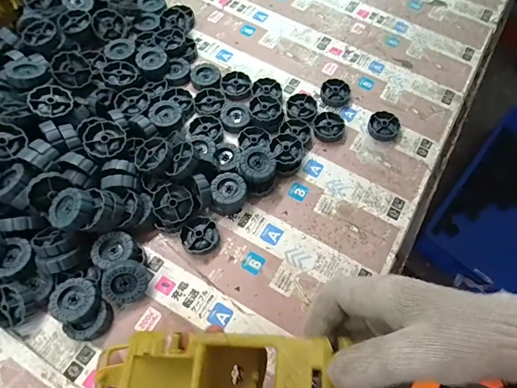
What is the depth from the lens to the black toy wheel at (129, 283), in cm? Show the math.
Edge pixels: (101, 280), (151, 279)
Actual size across the view ~ 4.7 cm
Size in the image = sqrt((151 - 101)**2 + (280 - 279)**2) = 50 px
Focal length ~ 350 px
Distance from the camera = focal length * actual size / size in the image = 350 * 4.7 / 50 = 32.9 cm
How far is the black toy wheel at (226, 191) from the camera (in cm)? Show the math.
Edge pixels: (228, 172), (228, 215)
Actual size across the view ~ 4.7 cm
Size in the image = 215 - 172 = 43 px
Distance from the camera = focal length * actual size / size in the image = 350 * 4.7 / 43 = 38.3 cm
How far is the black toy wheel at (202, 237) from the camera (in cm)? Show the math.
Edge pixels: (179, 235), (220, 235)
Actual size across the view ~ 4.3 cm
Size in the image = 220 - 179 = 41 px
Distance from the camera = focal length * actual size / size in the image = 350 * 4.3 / 41 = 36.7 cm
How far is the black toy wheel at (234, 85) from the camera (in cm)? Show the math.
Edge pixels: (220, 84), (252, 84)
Actual size across the view ~ 4.2 cm
Size in the image = 252 - 220 = 32 px
Distance from the camera = focal length * actual size / size in the image = 350 * 4.2 / 32 = 45.9 cm
